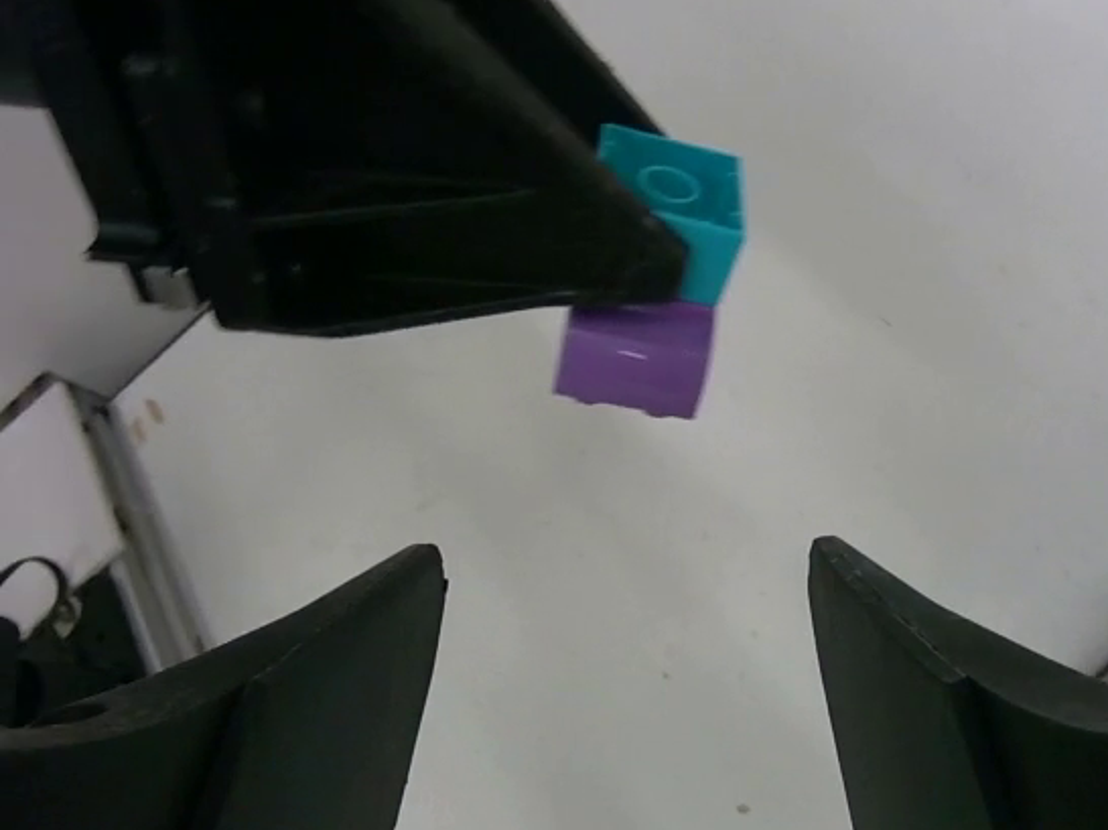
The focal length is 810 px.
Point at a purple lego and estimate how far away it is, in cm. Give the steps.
Location: (630, 356)
Edge pixels: (564, 341), (707, 364)
Span in pixels = sqrt((707 - 564)^2 + (364 - 341)^2) = 145 px
Actual span ≈ 3.0 cm
Distance = focal length * actual span / span in pixels = 810 * 3.0 / 145 = 16.8 cm
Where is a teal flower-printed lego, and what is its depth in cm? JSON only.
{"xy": [686, 183], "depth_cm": 17.1}
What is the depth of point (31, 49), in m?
0.112
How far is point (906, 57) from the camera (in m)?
0.477
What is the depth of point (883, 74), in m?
0.479
